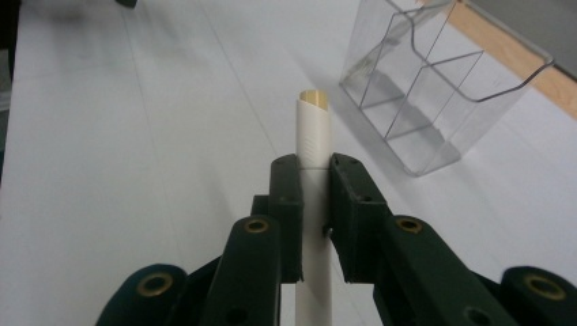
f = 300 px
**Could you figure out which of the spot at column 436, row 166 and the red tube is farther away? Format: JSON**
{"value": null}

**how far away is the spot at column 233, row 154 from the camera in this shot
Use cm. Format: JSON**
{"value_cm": 25}

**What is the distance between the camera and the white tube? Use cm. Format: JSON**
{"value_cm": 9}

